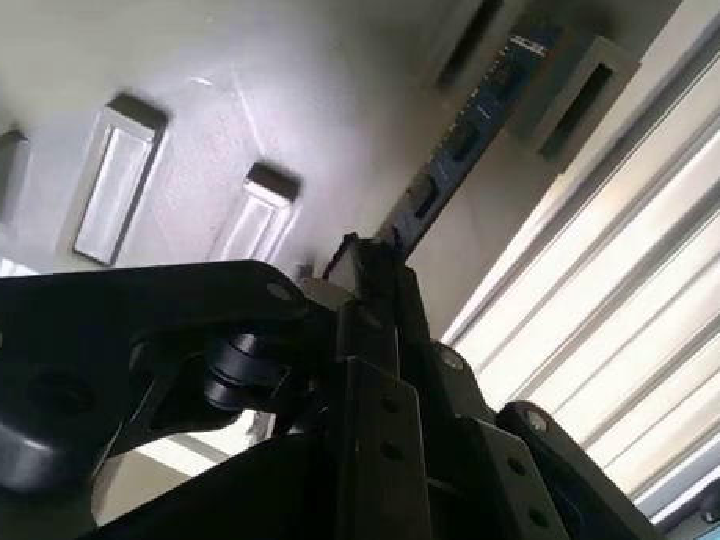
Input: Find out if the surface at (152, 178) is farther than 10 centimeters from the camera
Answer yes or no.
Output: Yes.
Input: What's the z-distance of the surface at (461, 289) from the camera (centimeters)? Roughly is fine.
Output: ~22 centimeters.
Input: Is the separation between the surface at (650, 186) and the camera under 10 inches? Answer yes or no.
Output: Yes.
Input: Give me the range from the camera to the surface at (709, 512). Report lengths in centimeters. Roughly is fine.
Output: ~26 centimeters.
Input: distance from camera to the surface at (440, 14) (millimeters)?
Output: ~186 millimeters.
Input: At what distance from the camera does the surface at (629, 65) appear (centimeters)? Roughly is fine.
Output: ~17 centimeters.
